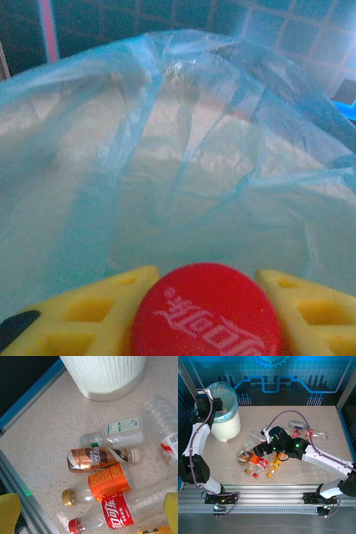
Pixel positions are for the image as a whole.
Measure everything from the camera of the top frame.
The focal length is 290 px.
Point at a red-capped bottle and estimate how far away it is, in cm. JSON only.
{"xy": [205, 319], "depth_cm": 6.2}
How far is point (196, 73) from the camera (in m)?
0.18
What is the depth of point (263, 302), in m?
0.07
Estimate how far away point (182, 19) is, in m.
0.30
